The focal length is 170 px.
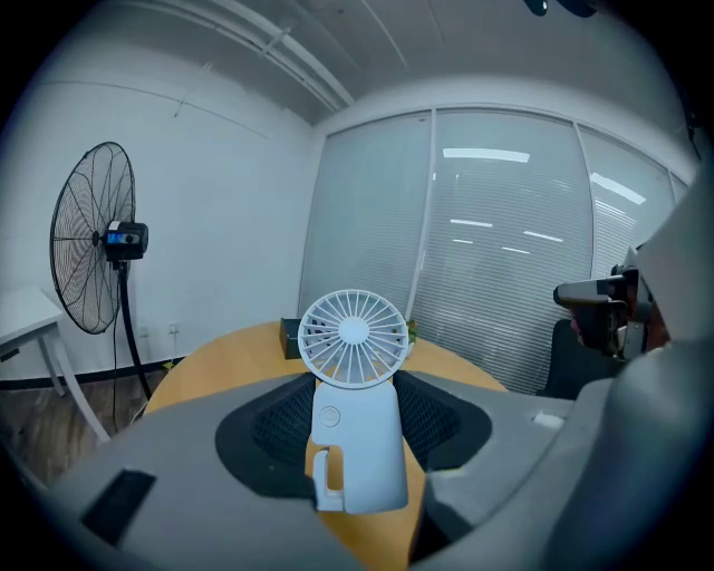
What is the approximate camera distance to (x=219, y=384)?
0.957ft

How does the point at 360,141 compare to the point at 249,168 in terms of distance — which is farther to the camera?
the point at 360,141

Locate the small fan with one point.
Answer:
[355, 413]

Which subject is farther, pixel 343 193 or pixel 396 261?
pixel 343 193

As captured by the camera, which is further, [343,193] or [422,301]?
[343,193]

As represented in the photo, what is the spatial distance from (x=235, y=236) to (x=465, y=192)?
1782mm

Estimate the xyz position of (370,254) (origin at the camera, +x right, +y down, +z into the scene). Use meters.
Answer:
(0.097, -0.239, 1.282)

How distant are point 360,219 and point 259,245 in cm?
94.0

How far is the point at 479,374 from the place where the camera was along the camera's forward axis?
52.4 cm

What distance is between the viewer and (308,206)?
5.300 feet

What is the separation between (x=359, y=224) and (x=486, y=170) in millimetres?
1010

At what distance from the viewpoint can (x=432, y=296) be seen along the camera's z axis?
1.05 m

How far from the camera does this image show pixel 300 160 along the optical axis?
146.8cm

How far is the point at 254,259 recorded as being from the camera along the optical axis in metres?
1.39

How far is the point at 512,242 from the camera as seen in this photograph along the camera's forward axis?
0.79 meters

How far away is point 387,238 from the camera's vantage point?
1.21 meters

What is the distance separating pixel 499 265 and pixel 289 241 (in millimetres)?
1729

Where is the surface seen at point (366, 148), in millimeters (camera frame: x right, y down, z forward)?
(73, -1236, 1276)
